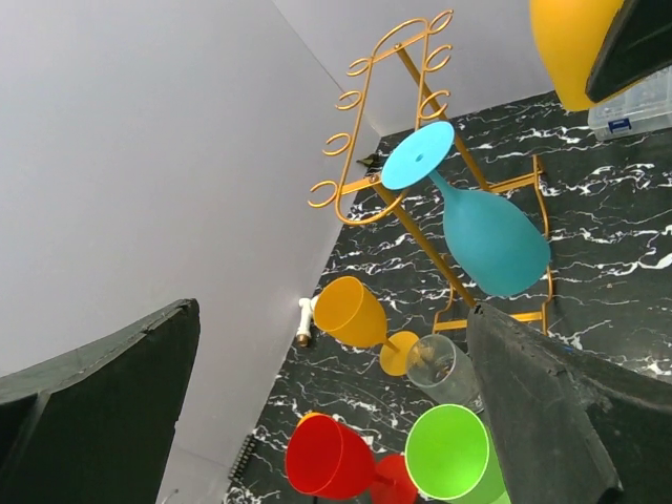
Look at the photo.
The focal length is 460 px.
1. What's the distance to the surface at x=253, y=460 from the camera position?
Roughly 772 mm.
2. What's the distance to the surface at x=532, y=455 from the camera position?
Roughly 100 mm.
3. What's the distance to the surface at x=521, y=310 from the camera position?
Roughly 623 mm.
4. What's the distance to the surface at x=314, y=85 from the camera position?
Roughly 976 mm.
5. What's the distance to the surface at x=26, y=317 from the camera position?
Roughly 591 mm.
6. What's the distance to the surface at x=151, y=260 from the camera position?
Roughly 711 mm.
